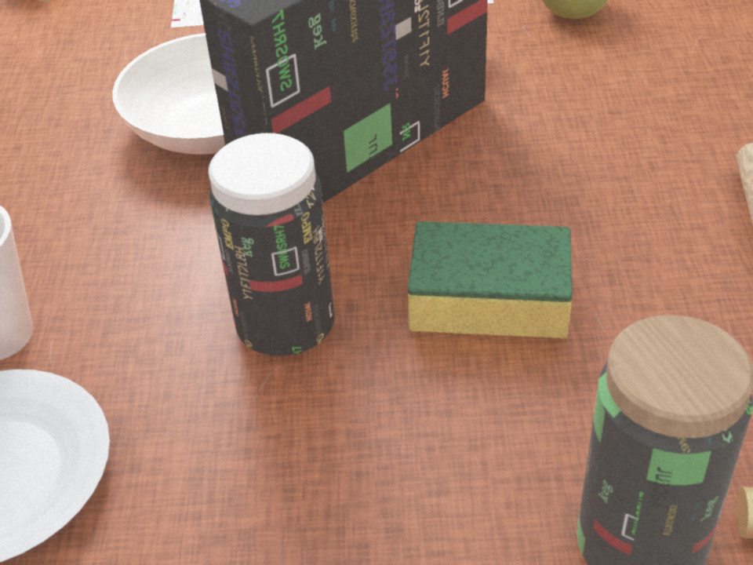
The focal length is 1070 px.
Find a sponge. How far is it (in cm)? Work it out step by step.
Location: (490, 279)
Edges: (409, 276), (571, 282)
Size in the image = √((571 − 409)² + (282 − 276)²) = 162 px
True size ≈ 10.1 cm
Distance from the camera = focal length × true size / size in the image = 1070 × 10.1 / 162 = 66.7 cm
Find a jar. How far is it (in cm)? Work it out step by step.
Location: (663, 442)
Edges: (590, 433), (738, 455)
Size in the image = √((738 − 590)² + (455 − 433)²) = 150 px
True size ≈ 6.6 cm
Distance from the camera = focal length × true size / size in the image = 1070 × 6.6 / 150 = 47.1 cm
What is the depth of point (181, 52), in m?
0.896
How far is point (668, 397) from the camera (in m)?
0.461
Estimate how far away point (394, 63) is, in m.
0.773
